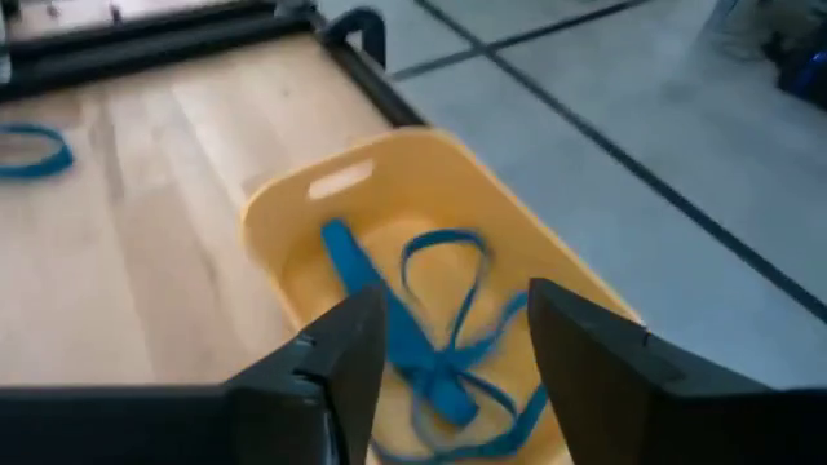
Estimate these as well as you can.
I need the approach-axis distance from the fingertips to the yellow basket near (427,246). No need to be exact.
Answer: 19 cm
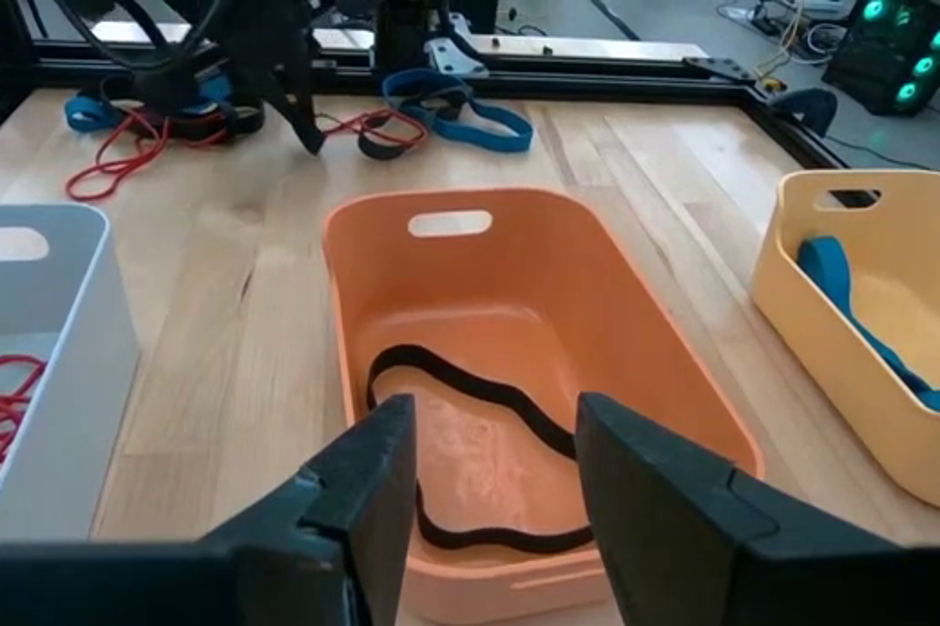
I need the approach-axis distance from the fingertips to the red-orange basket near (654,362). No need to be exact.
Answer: 14 cm
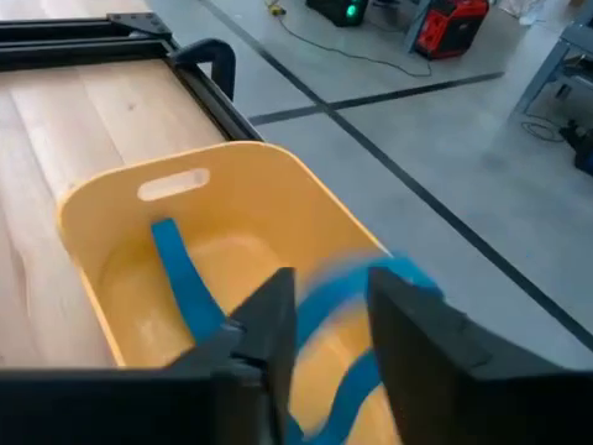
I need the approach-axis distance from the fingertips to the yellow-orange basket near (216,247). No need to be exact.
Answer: 17 cm
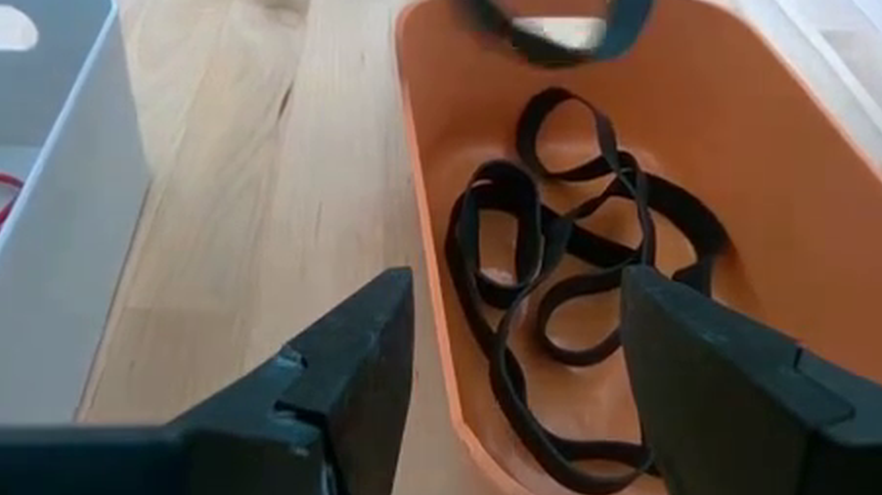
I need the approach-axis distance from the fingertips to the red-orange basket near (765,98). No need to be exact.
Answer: 15 cm
